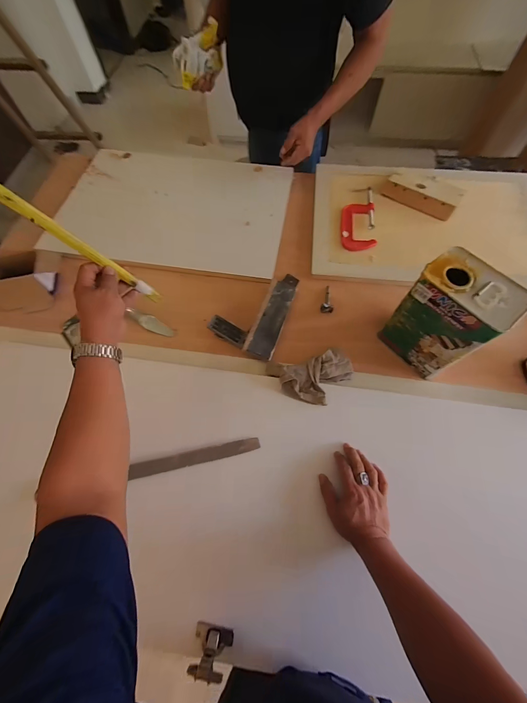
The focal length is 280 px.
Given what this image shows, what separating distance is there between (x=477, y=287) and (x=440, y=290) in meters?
0.064

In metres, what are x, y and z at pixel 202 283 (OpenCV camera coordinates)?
(-0.165, -0.182, 0.750)

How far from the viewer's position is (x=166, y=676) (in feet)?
1.333

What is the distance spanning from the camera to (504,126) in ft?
5.328

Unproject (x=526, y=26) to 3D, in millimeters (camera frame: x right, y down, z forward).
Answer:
(1410, -1739, 1492)

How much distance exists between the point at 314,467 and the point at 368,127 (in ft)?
8.621

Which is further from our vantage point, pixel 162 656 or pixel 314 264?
pixel 314 264

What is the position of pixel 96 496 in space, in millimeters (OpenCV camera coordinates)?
(-184, 159, 306)

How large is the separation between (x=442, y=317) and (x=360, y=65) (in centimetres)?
76.5

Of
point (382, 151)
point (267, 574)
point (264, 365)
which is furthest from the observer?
point (382, 151)

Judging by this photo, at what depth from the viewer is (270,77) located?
3.401 ft

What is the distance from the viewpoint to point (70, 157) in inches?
45.51

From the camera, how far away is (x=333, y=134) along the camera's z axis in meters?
2.246

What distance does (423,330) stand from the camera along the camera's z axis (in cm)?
54.8

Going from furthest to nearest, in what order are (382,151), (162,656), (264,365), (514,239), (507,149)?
(382,151), (507,149), (514,239), (264,365), (162,656)

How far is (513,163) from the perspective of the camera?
1.455 metres

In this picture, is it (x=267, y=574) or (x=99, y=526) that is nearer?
(x=99, y=526)

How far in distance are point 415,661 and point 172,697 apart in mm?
342

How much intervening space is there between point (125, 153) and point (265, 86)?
0.595 m

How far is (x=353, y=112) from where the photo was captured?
2114mm

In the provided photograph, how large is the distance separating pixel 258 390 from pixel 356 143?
252.8cm

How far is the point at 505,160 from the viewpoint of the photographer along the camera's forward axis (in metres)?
1.434
